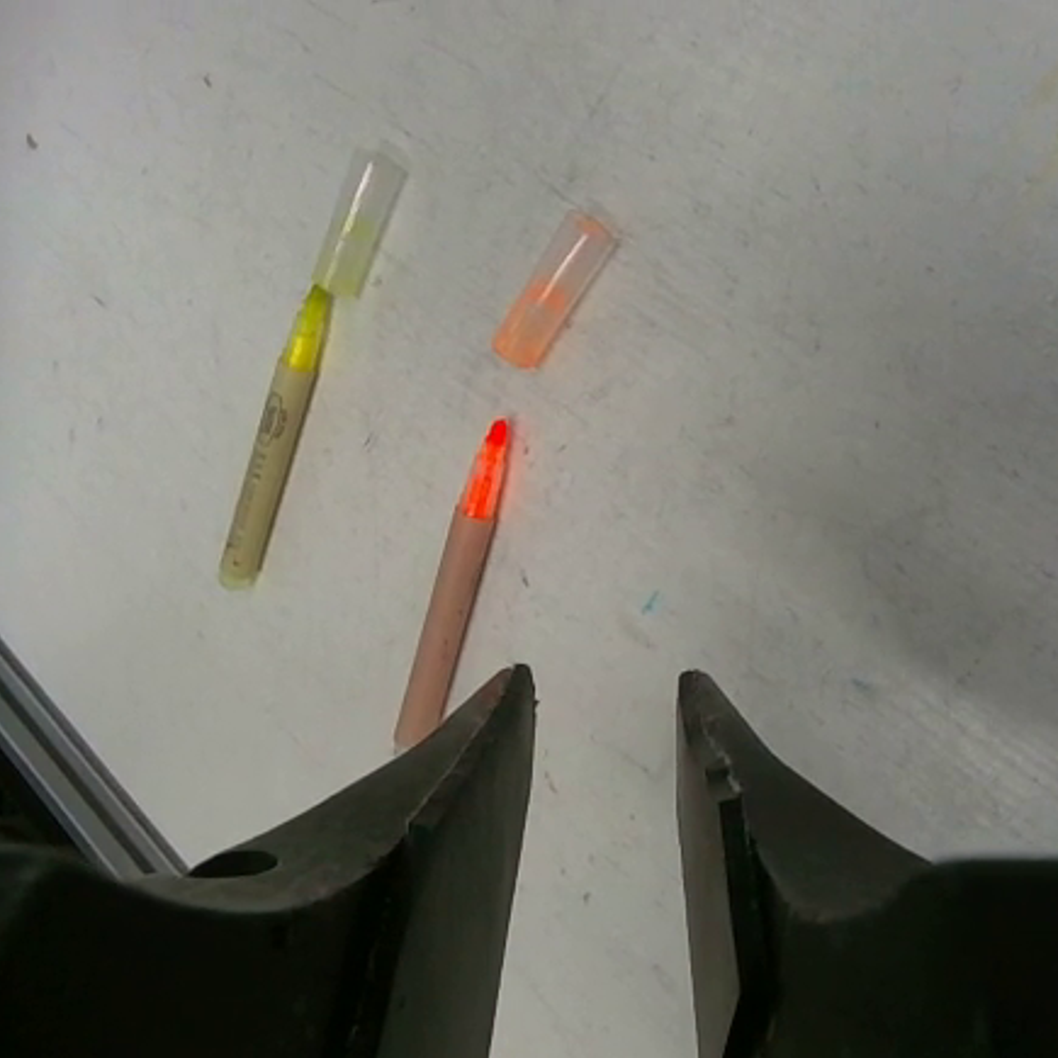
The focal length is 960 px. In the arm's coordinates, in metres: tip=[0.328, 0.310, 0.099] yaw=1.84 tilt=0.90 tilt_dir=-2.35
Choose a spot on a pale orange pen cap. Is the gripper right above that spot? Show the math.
Pale orange pen cap: at (580, 249)
Going straight down, the gripper lands at: (802, 620)
Offset right in the picture ≈ -0.054 m
Offset up in the picture ≈ 0.085 m
Picture right, in the arm's axes = (cos(yaw), sin(yaw)) = (cos(1.84), sin(1.84)) = (-0.266, 0.964)
Picture up, in the arm's axes = (-sin(yaw), cos(yaw)) = (-0.964, -0.266)
Move = offset right × picture right + offset up × picture up = -0.054 × (-0.266, 0.964) + 0.085 × (-0.964, -0.266) = (-0.068, -0.075) m
Target = tip + move = (0.328, 0.310) + (-0.068, -0.075) = (0.260, 0.235) m
Length of the move = √((-0.068)² + (-0.075)²) = 0.101 m
Lined up (within 0.02 m)? 0.101 ≥ 0.02, so no
